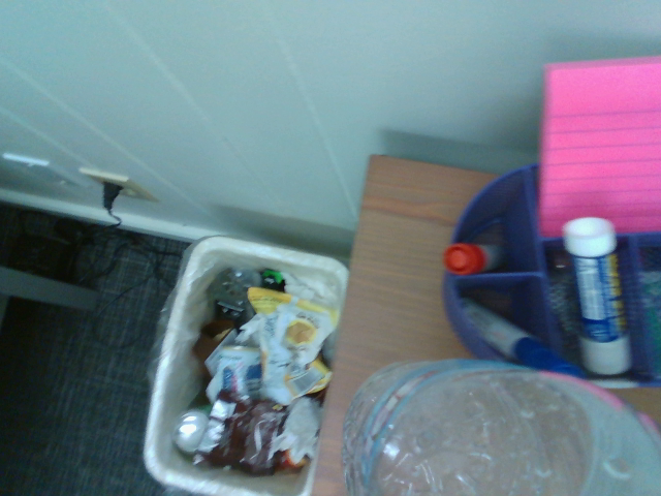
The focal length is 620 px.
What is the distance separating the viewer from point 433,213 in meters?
0.46

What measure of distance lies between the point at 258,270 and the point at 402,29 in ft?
1.66

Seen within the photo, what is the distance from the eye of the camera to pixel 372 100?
0.43 m

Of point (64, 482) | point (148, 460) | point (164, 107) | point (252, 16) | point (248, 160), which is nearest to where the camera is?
point (252, 16)

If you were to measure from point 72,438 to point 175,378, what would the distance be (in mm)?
511

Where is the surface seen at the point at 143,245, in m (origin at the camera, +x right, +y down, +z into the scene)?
(-0.358, 0.006, 1.192)

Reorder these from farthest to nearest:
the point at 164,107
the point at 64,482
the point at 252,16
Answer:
the point at 64,482, the point at 164,107, the point at 252,16

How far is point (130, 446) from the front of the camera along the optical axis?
44.50 inches

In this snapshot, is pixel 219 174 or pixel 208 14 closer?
pixel 208 14

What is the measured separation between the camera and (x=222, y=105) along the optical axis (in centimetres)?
49.4

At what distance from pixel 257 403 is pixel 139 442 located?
0.45 meters

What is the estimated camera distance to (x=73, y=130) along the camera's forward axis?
2.088 ft

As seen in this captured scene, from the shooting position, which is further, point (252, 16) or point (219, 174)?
point (219, 174)

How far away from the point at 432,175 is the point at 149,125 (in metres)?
0.27

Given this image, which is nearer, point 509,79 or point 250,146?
point 509,79

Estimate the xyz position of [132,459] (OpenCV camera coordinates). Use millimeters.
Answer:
(-355, 387, 1126)

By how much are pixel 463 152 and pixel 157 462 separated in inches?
20.19

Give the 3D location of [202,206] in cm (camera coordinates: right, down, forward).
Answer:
(-17.1, -4.8, 83.2)

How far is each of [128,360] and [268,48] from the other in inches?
35.40

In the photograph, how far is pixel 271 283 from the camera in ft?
2.65

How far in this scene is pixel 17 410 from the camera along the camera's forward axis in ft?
3.82

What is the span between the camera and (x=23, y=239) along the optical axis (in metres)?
1.20

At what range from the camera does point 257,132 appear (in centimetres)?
53.4
